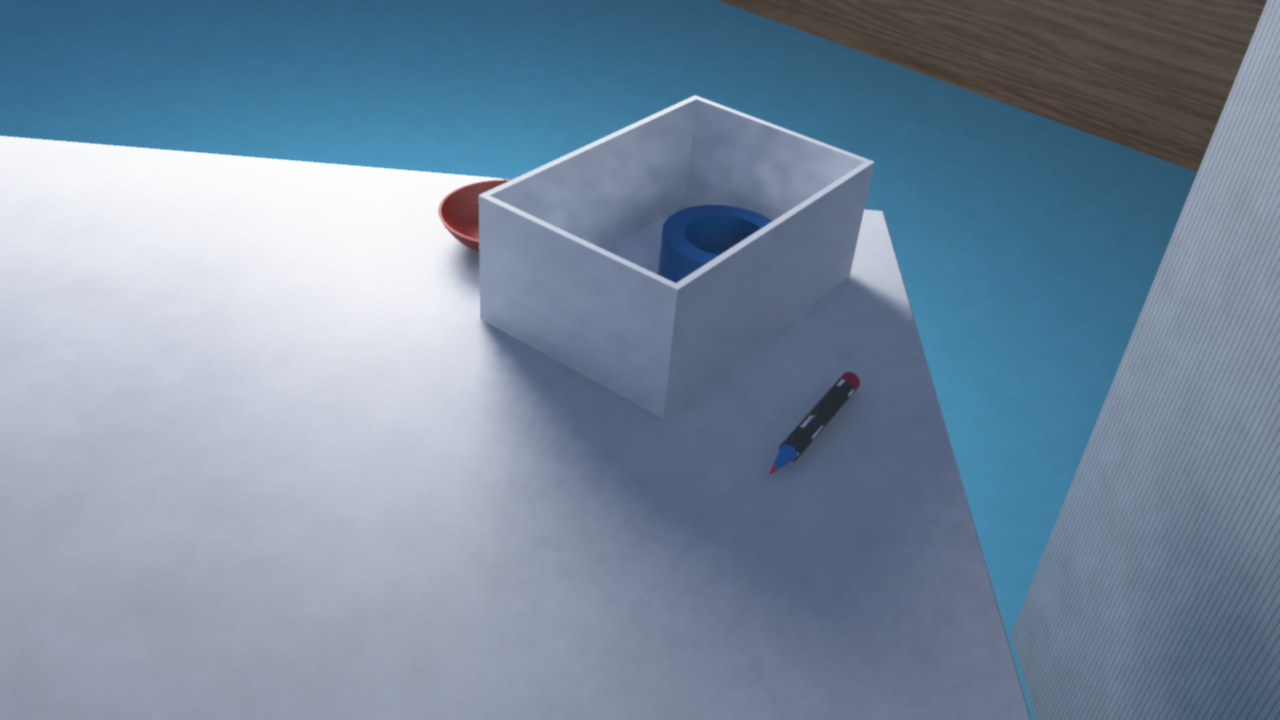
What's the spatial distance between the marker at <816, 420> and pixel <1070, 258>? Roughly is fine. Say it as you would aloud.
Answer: one thousand eight hundred forty-three millimetres
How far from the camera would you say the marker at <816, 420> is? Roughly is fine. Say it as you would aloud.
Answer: eight hundred sixty-six millimetres
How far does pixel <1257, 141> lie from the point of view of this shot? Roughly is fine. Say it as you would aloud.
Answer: one thousand fifty-seven millimetres
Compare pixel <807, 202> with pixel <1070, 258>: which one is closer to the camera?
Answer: pixel <807, 202>
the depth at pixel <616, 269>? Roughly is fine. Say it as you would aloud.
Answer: eight hundred thirty-nine millimetres
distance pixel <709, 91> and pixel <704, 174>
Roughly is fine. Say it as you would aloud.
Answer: two thousand sixty-six millimetres
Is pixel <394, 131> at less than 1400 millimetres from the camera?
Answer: no
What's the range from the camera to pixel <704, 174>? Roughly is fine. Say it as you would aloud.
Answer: one thousand one hundred twenty-nine millimetres
